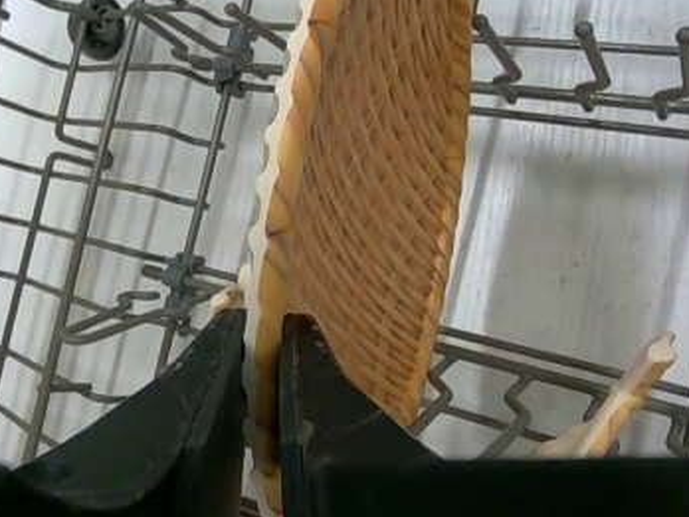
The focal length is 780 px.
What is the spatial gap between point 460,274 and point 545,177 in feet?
0.178

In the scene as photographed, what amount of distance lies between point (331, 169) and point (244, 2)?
10.01 inches

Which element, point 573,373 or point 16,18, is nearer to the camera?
point 573,373

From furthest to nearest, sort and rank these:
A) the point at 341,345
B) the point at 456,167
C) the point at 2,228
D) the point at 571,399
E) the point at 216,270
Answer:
the point at 2,228 → the point at 216,270 → the point at 571,399 → the point at 456,167 → the point at 341,345

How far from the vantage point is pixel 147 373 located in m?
0.382

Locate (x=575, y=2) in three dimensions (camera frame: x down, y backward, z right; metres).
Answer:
(-0.111, -0.338, 0.100)

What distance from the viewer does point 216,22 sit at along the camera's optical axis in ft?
1.324

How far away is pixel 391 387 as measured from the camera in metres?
0.230

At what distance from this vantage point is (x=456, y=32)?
0.235 m

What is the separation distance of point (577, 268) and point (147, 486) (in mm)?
278

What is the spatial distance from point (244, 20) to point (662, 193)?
0.196m

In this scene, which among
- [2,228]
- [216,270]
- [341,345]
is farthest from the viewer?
[2,228]

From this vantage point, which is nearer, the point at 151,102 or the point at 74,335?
the point at 74,335

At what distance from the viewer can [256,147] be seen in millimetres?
393

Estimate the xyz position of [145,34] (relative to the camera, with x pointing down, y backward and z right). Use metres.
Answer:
(-0.129, -0.439, -0.115)

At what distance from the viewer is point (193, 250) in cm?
36.6

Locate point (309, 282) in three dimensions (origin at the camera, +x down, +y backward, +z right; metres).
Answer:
(0.005, -0.166, -0.008)

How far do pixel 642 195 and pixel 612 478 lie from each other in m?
0.300

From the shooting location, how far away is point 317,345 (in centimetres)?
12.2

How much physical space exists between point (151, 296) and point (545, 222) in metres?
0.174

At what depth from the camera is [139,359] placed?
38.5cm

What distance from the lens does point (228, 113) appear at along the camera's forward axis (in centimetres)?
40.4

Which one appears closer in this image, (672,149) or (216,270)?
(672,149)
